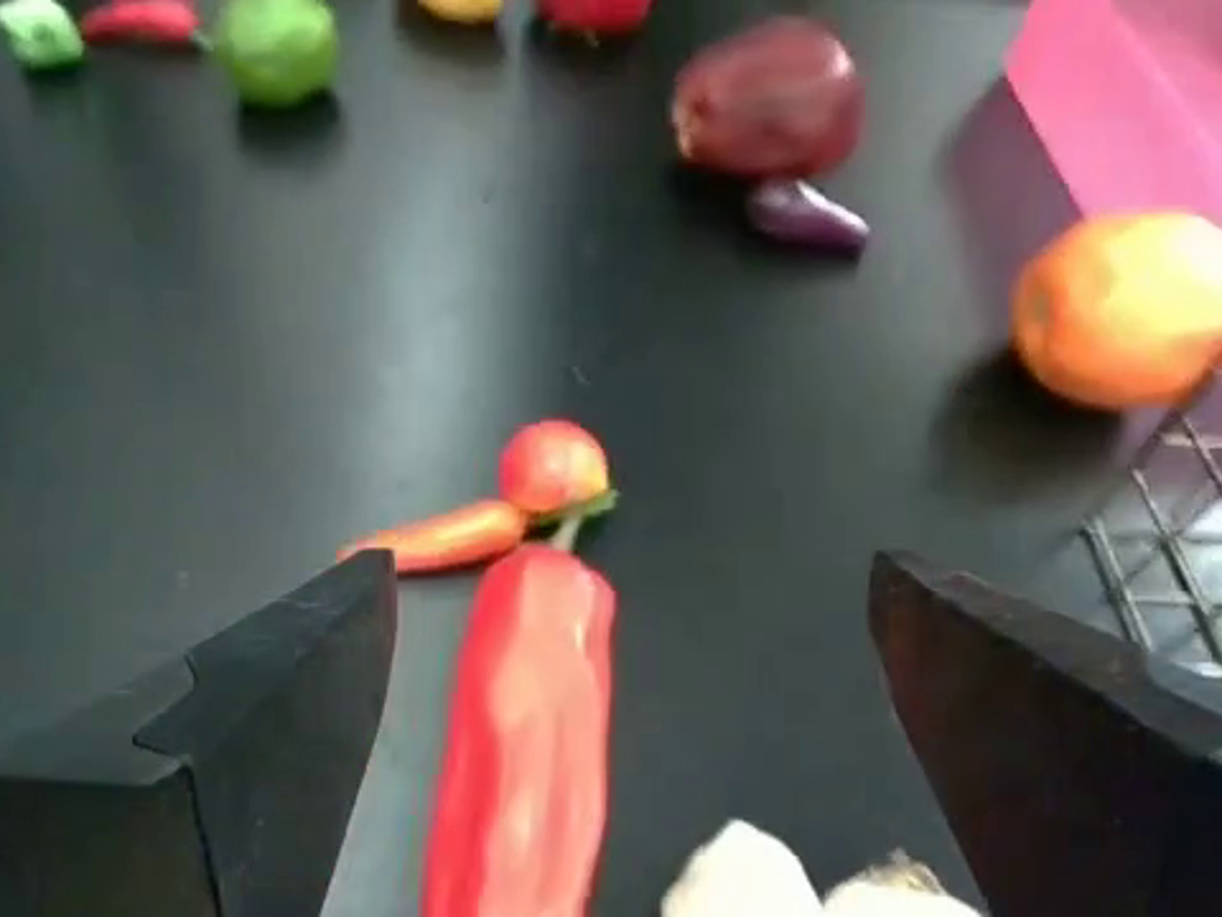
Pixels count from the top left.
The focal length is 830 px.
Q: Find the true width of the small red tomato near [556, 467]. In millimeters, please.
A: 32 mm.
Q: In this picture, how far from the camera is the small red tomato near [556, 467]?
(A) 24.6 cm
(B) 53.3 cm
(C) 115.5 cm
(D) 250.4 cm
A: A
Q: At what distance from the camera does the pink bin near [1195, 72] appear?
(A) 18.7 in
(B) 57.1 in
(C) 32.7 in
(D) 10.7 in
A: A
